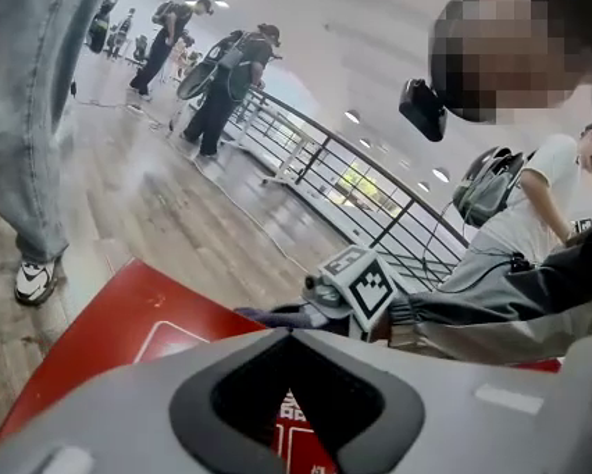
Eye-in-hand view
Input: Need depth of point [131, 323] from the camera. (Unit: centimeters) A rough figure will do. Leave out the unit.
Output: 10
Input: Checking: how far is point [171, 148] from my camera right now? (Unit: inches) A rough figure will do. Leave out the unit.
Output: 65
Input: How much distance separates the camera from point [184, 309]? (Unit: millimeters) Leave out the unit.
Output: 127
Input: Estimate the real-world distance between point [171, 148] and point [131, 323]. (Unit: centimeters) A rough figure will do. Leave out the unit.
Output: 206
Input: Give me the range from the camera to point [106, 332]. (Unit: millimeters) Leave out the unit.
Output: 84
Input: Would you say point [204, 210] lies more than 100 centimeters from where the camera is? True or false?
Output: true
